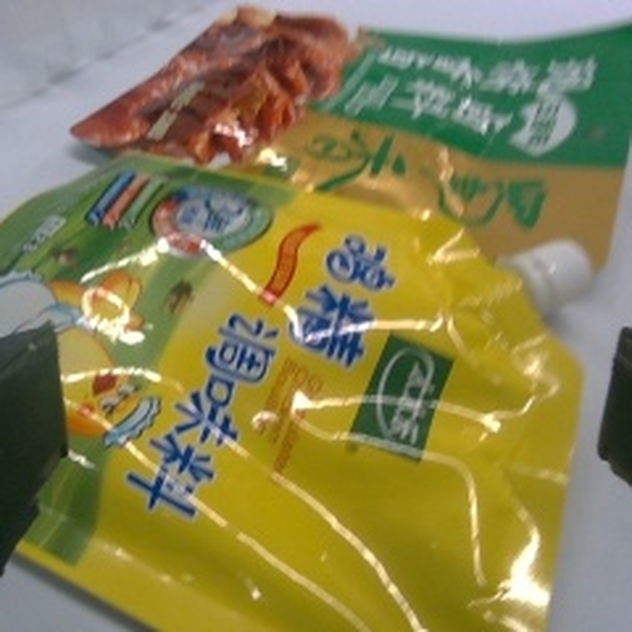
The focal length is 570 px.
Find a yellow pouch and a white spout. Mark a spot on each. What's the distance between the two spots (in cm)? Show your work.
Yellow pouch: pixel (277, 396), depth ≈ 15.5 cm
White spout: pixel (551, 272), depth ≈ 17.3 cm
Difference across the image ≈ 9.0 cm
Depth difference = 17.3 - 15.5 = 1.8 cm
Straight-line distance = √(difference across the image² + depth difference²) = √(9.0² + 1.8²) = 9.2 cm
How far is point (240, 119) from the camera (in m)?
0.26
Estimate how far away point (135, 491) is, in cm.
14.2
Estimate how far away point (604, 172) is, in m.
0.21
